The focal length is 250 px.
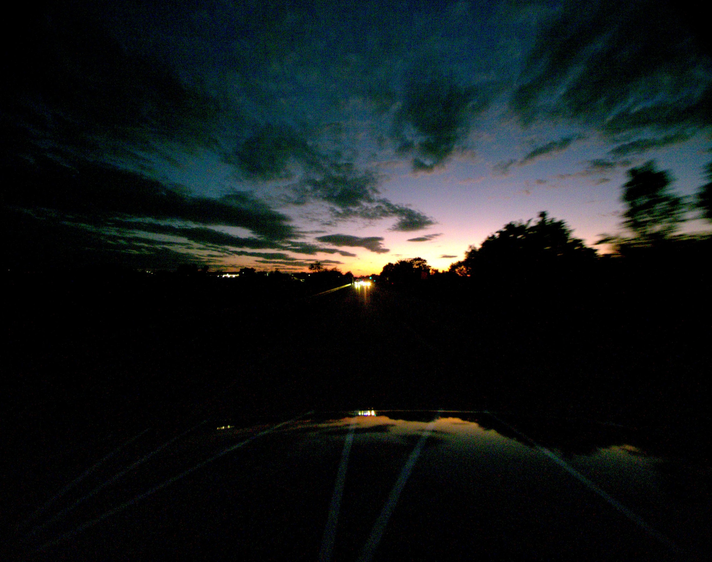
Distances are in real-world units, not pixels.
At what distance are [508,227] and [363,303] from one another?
27.0 m

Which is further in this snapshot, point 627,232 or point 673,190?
point 627,232

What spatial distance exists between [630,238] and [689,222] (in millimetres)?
3232

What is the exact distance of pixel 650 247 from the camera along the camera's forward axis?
58.5 ft

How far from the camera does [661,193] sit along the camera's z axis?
1665 cm

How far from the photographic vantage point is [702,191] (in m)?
14.3

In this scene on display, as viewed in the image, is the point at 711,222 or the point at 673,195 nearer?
the point at 711,222

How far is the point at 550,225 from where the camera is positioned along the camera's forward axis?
28323mm

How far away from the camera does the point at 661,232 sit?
1740 cm

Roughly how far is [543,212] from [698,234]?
12763mm

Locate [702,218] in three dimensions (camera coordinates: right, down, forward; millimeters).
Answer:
(20469, -3846, 14830)

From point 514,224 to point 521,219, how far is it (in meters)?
1.61

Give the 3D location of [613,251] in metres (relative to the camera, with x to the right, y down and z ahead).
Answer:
(20.67, -2.58, 20.16)

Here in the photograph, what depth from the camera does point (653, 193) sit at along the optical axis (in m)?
18.0

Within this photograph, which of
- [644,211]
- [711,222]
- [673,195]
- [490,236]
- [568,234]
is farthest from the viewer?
[490,236]

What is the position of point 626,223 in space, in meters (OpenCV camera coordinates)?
(20.20, -4.53, 18.74)

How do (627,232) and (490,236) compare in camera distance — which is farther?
(490,236)

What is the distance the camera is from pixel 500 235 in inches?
1402

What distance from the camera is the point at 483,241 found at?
1639 inches

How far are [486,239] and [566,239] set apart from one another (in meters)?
13.6

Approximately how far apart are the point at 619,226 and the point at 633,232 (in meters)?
1.02

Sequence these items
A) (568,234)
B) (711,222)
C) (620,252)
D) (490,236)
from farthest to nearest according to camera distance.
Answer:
(490,236) > (568,234) > (620,252) > (711,222)

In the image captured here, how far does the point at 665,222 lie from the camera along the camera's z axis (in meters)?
17.4
